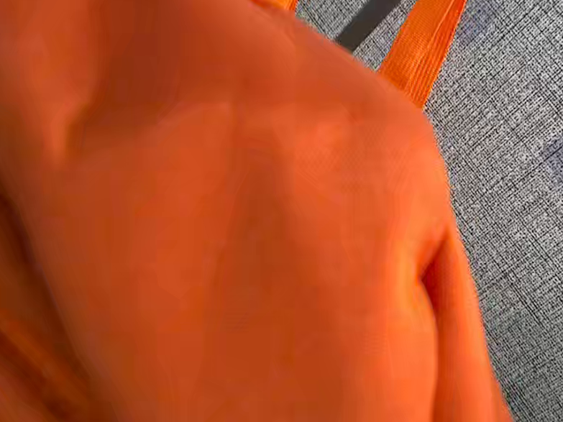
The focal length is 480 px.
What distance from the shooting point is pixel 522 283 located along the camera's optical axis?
610mm

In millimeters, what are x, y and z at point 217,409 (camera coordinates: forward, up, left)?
(68, -23, 7)

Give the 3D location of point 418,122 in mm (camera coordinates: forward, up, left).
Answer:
(73, 13, -22)

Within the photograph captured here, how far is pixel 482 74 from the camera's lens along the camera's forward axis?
58.9cm

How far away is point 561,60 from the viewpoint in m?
0.532

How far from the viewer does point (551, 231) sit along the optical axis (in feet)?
1.896

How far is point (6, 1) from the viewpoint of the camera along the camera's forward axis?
0.224 ft

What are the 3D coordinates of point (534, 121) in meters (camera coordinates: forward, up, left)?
(0.564, 0.107, -0.327)

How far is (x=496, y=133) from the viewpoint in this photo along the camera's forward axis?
1.945ft

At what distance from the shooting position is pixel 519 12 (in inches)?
21.62

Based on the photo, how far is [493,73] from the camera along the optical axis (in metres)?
0.581

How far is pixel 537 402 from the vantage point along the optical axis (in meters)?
0.628
